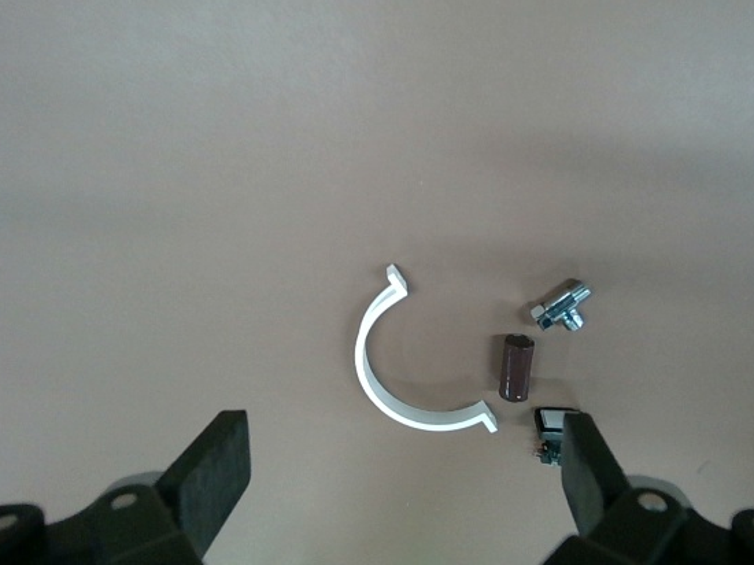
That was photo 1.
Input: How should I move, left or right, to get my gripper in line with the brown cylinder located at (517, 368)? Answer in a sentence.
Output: I'd say right.
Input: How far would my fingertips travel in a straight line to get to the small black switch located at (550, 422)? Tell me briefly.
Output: roughly 41.1 centimetres
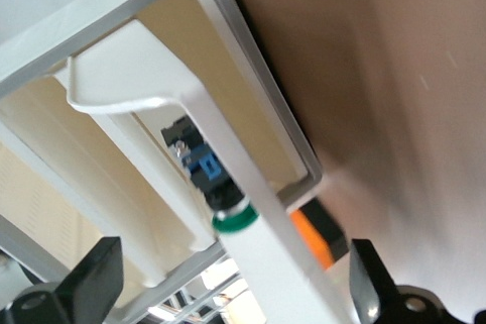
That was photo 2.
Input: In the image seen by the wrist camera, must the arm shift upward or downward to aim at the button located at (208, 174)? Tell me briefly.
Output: Up in the wrist-cam view.
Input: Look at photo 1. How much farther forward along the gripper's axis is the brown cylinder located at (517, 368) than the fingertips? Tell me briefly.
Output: 34.7 centimetres ahead.
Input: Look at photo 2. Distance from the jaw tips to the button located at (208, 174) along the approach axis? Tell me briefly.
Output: The button located at (208, 174): 8.8 centimetres.
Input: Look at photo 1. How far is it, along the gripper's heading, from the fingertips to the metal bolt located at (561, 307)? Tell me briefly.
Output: Approx. 34.1 centimetres.
